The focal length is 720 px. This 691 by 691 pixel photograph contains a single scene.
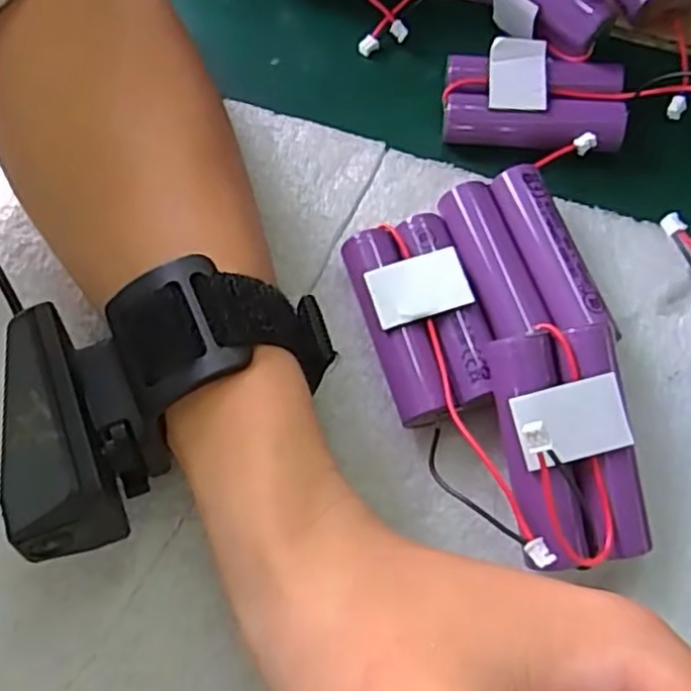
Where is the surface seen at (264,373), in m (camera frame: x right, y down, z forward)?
(-0.020, 0.007, 0.180)

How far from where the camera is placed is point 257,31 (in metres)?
0.309

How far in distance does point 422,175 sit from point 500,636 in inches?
6.90

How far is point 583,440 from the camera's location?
0.197 m

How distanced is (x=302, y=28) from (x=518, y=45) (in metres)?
0.096

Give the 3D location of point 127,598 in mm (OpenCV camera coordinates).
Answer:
(-65, 76, 215)

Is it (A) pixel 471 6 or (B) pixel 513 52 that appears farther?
(A) pixel 471 6

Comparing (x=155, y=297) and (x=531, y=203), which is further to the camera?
(x=531, y=203)

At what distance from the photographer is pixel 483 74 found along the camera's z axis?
10.79 inches

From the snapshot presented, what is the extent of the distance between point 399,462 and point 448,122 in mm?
132

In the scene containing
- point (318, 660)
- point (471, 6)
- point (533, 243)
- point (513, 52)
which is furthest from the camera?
point (471, 6)

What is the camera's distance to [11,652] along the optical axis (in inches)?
8.30

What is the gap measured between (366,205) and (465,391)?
0.082 metres

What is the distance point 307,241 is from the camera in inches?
10.07

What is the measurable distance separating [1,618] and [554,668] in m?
0.163

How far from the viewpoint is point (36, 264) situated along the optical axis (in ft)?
0.852

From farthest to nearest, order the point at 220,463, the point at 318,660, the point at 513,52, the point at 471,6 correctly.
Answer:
the point at 471,6 → the point at 513,52 → the point at 220,463 → the point at 318,660

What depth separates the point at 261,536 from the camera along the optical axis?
0.523 ft

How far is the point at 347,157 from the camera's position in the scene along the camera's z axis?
0.269 meters

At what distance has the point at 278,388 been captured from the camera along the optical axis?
0.180 metres

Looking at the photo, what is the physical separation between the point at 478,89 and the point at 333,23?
0.078 metres

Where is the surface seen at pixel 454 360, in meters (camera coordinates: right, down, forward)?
(0.033, 0.005, 0.221)

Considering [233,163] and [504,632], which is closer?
[504,632]
